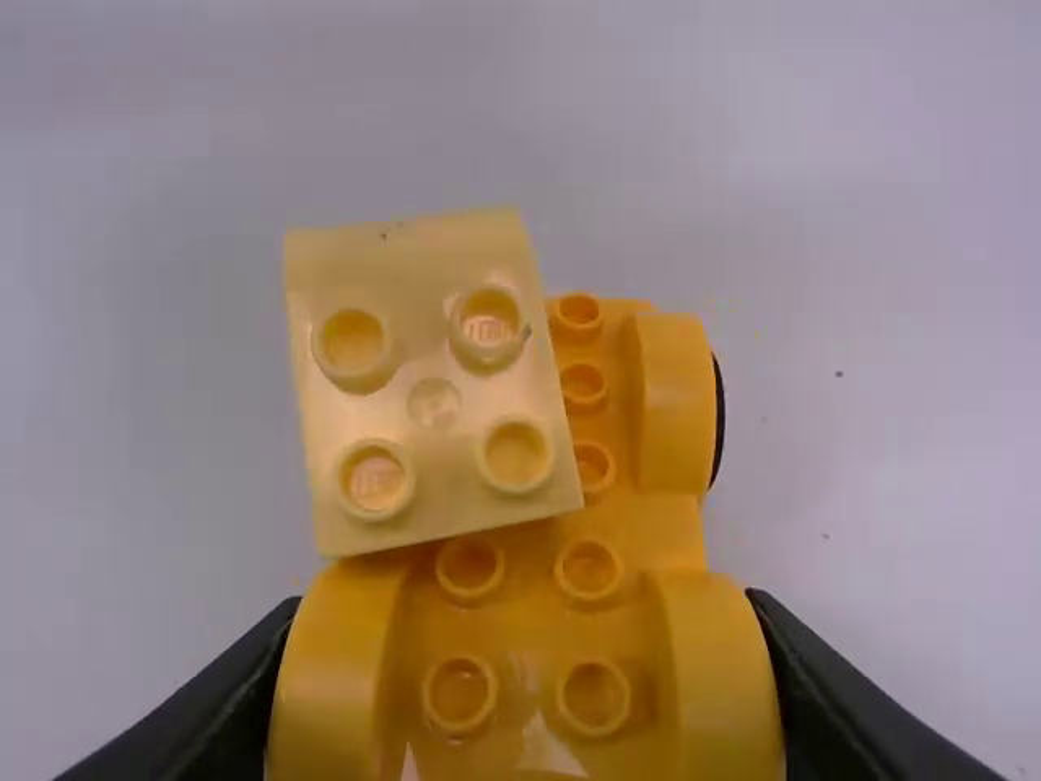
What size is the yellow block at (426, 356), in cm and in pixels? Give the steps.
Physical span ≈ 4.3 cm
Opposite edges: (408, 220), (451, 534)
Span in pixels = √((451 − 408)² + (534 − 220)²) = 317 px
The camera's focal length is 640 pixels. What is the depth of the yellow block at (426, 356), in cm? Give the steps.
Distance = focal length × physical span ÷ span in pixels = 640 × 4.3 ÷ 317 = 8.7 cm
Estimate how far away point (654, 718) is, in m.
0.08
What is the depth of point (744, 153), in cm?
17.6
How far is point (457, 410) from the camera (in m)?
0.08
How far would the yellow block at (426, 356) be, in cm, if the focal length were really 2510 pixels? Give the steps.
Distance = focal length × physical span ÷ span in pixels = 2510 × 4.3 ÷ 317 = 34.0 cm
